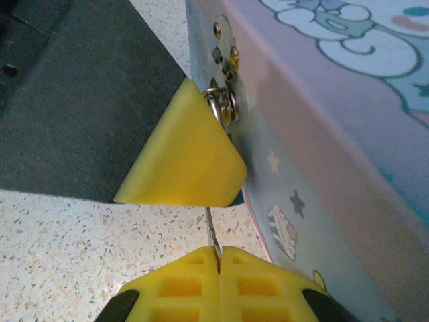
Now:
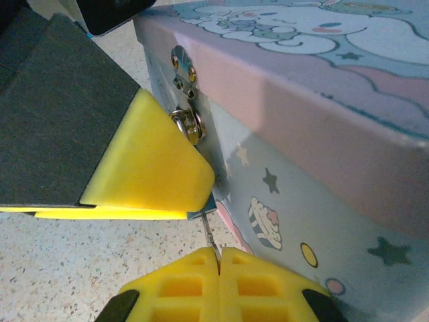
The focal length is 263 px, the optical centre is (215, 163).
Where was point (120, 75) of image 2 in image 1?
moved
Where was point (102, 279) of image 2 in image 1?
[113, 217]
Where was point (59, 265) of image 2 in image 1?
[65, 206]
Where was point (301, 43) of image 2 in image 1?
moved
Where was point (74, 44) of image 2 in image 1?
moved
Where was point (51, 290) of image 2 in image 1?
[61, 229]
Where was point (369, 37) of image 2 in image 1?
out of view
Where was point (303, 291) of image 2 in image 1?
on the gripper
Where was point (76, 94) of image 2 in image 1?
moved
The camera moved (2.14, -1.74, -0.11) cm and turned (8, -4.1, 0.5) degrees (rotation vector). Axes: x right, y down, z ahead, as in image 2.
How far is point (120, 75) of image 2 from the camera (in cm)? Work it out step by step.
Same point in image 1: it moved, so can't triangulate
Estimated depth ≈ 7.0 cm
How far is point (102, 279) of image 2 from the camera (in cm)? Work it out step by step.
Same point in image 1: (113, 217)
Lens distortion: small
Without the rotation = (113, 217) rotated by (-8, 4.1, -0.5) degrees = (131, 256)
Shift in x = 131 − 102 = 29 px
Pixels from centre = 131 − 215 = -84 px
Depth = (focal length × move right − pixels from centre × move ahead) ÷ shift = (263 × 2.14 − (-84) × (-0.11)) ÷ 29 = (562.82 − 9.24) ÷ 29 = 553.58 ÷ 29 = 19.1 cm
